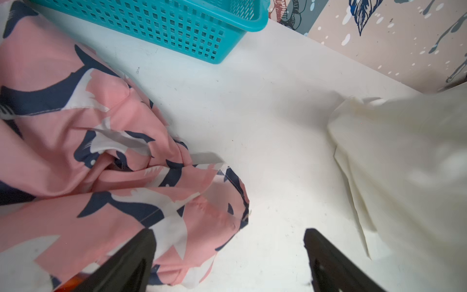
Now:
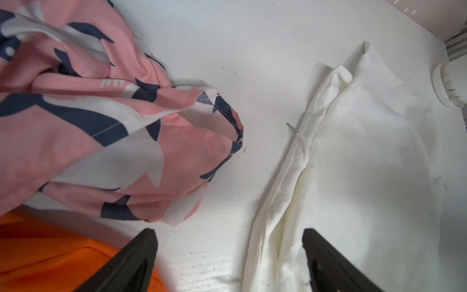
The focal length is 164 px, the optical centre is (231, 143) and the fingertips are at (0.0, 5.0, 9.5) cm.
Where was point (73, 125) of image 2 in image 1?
[129, 215]
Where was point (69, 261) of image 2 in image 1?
out of view
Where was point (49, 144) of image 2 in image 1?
[113, 231]
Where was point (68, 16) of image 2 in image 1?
[125, 125]
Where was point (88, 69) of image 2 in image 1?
[138, 165]
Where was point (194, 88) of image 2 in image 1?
[211, 167]
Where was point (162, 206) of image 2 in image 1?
[183, 272]
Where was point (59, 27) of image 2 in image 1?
[118, 131]
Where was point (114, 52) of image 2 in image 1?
[154, 147]
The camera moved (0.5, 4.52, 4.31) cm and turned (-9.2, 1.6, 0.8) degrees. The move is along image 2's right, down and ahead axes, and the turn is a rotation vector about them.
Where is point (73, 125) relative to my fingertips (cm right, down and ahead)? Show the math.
Match in image 1: (129, 215)
Lens distortion: small, but non-square pixels can throw off triangulation
Estimated depth: about 10.3 cm
Right of the camera = (x - centre x) * depth / focal length = (73 - 231) * 10.3 / 164 = -9.9 cm
Down from the camera = (y - centre y) * depth / focal length = (125 - 143) * 10.3 / 164 = -1.1 cm
From the fingertips = (right, down, depth) - fingertips = (-9.9, -1.1, 10.3) - (0.0, 5.0, 9.5) = (-9.9, -6.1, 0.8) cm
If I closed now, would that point be between the fingertips? no
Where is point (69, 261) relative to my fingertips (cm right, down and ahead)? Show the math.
Match in image 1: out of view, so can't triangulate
Estimated depth: about 12.0 cm
Right of the camera: about -11.9 cm
Down from the camera: about 8.2 cm
From the fingertips = (right, down, depth) - fingertips = (-11.9, 8.2, 12.0) - (0.0, 5.0, 9.5) = (-11.9, 3.2, 2.5) cm
If I closed now, would that point be between the fingertips? no
